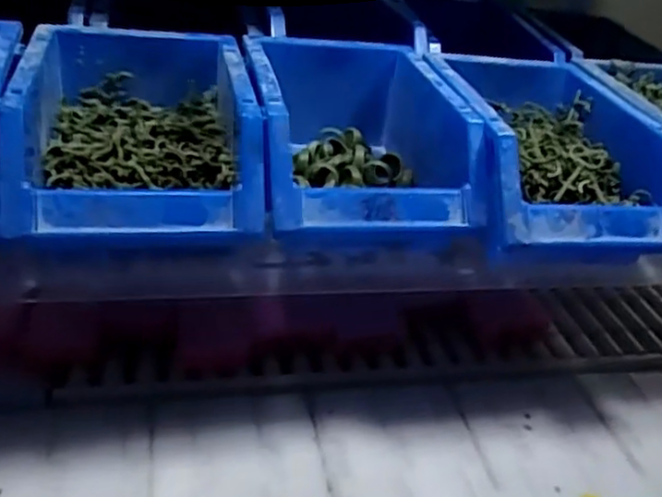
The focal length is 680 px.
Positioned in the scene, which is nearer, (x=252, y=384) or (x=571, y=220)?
(x=571, y=220)

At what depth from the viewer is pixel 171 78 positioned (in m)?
0.46

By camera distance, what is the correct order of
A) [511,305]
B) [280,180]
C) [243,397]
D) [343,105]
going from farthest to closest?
[511,305], [343,105], [243,397], [280,180]

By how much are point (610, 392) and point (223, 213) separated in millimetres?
302

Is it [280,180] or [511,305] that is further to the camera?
[511,305]

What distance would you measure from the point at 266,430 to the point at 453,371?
0.478ft

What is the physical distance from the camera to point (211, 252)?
37.6cm

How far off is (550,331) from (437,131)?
0.677ft

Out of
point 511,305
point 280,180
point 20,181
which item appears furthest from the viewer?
point 511,305

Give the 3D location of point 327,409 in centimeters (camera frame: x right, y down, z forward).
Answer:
(-0.2, 10.1, 42.9)

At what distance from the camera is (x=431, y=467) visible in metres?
0.40

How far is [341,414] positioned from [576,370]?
0.18 meters

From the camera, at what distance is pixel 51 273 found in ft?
1.15

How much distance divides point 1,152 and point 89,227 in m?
0.05

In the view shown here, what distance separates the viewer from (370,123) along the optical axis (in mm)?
520

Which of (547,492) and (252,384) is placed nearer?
(547,492)

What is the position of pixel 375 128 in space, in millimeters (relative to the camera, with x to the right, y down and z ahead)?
(34, -91, 522)

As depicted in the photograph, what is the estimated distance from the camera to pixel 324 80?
1.578ft

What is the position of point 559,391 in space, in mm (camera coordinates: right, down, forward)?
(157, 98, 464)

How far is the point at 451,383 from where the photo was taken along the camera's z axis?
0.47m

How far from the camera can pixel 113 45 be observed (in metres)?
0.44

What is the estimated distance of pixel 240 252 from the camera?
14.88 inches

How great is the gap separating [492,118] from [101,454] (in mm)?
286
